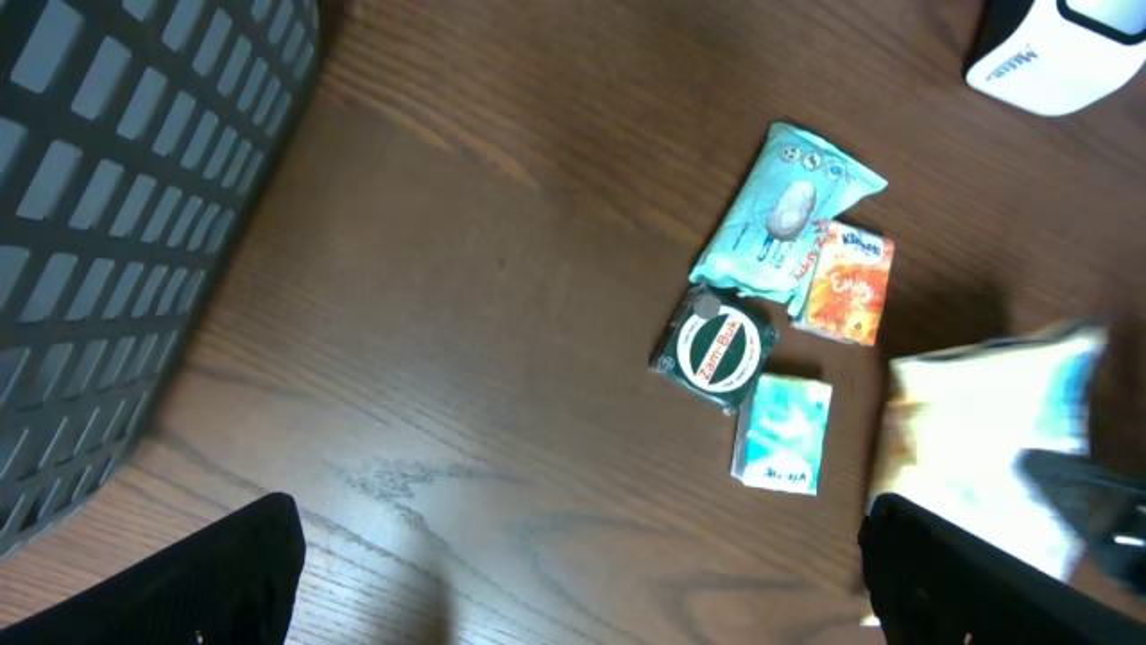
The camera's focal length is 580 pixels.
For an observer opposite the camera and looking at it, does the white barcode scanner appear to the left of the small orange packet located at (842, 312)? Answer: yes
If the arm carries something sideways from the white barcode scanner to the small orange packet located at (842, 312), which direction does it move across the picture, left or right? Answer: left
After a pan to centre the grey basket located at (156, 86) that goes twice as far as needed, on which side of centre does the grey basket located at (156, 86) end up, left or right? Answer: right
